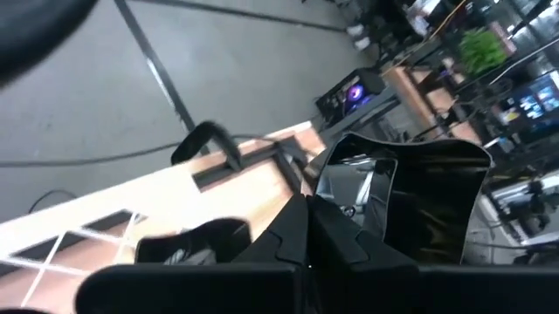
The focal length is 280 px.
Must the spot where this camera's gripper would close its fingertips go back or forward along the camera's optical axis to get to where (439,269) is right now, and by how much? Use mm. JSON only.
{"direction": "back", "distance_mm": 75}

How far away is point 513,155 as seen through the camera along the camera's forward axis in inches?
85.94

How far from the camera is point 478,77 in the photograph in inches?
60.60

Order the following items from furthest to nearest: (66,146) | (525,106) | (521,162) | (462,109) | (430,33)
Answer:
(430,33)
(525,106)
(521,162)
(462,109)
(66,146)

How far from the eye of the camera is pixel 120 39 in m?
1.543

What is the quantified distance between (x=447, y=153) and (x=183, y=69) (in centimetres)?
183.2

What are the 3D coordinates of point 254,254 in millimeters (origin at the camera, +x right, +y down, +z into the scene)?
(-6, 21, 62)

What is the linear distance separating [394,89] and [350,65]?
2.152 m

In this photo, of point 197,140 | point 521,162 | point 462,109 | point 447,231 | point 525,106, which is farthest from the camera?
point 525,106

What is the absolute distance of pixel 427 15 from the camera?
3173mm

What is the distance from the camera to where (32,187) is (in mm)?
1011

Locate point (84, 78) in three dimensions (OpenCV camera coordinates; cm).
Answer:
(-92.3, -38.1, 131.1)

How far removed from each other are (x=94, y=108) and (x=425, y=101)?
1693 millimetres

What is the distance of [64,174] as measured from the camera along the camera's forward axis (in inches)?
42.83

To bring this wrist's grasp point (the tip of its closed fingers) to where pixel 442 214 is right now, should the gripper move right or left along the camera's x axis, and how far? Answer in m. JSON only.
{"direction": "right", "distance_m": 0.063}

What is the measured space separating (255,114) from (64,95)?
106.6 centimetres

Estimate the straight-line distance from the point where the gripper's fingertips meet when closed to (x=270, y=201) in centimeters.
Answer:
38.9

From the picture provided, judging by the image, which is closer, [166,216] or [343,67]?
[166,216]

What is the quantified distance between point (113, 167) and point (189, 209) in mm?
1182

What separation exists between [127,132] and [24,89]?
0.401 meters

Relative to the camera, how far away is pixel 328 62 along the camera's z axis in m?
3.134

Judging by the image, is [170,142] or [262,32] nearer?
[170,142]

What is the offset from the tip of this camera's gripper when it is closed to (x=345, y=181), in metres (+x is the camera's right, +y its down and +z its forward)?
(0.020, -0.009, 0.021)

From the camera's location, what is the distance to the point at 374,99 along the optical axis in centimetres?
164.5

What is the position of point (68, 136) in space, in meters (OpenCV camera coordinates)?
(-0.880, -0.098, 1.158)

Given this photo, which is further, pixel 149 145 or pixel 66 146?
pixel 149 145

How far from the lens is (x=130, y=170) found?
4.127ft
